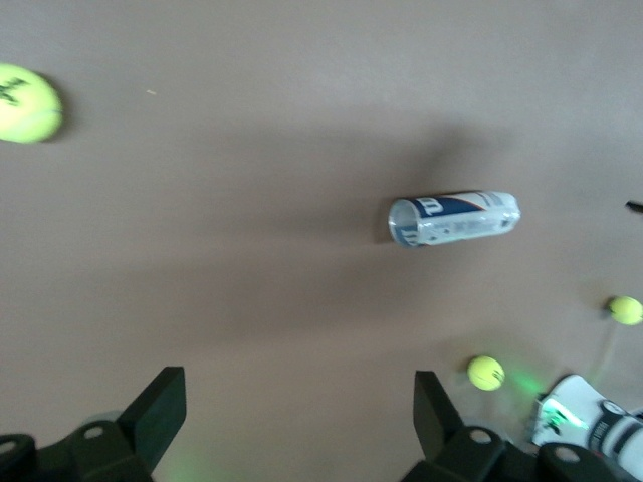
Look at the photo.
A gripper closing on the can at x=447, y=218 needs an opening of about 72 millimetres.
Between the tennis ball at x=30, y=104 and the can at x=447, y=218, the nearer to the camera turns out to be the tennis ball.
